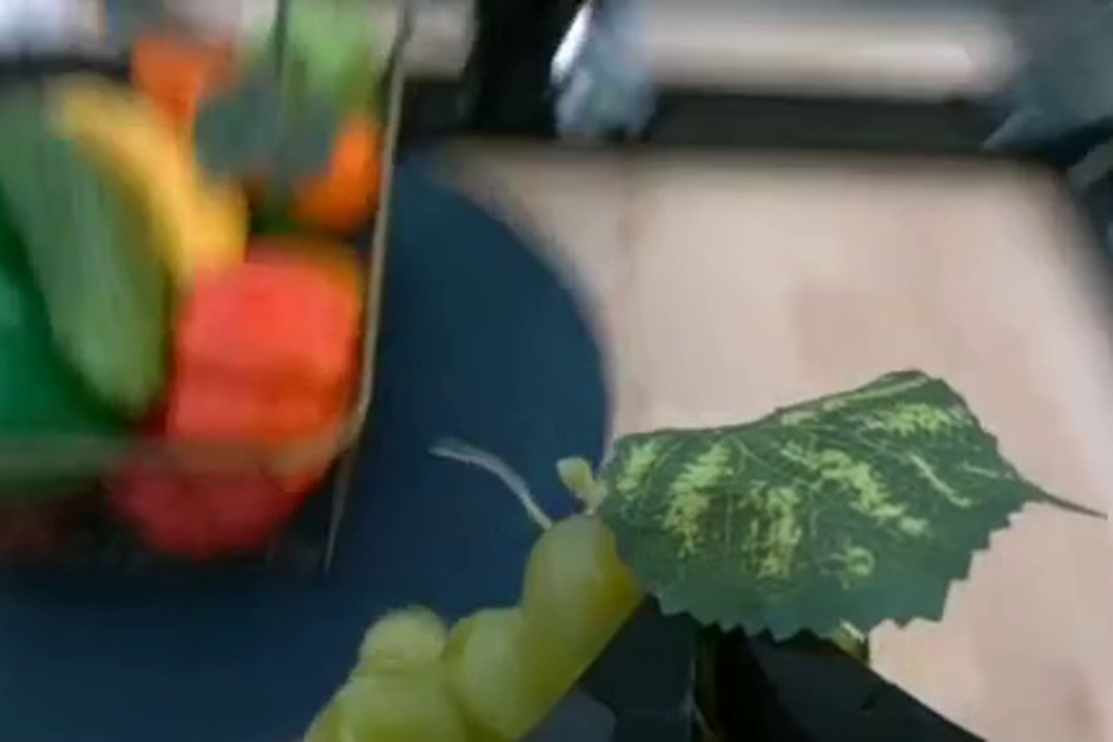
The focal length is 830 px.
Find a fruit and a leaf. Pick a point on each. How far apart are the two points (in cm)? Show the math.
Fruit: at (94, 258), depth ≈ 24.5 cm
Leaf: at (805, 519), depth ≈ 9.1 cm
Gap across the image ≈ 18.8 cm
Depth gap = 24.5 − 9.1 = 15.4 cm
Distance = √(gap across the image² + depth gap²) = √(18.8² + 15.4²) = 24.3 cm
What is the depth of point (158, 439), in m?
0.25
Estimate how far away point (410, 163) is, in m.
0.50
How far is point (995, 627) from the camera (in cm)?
37.4
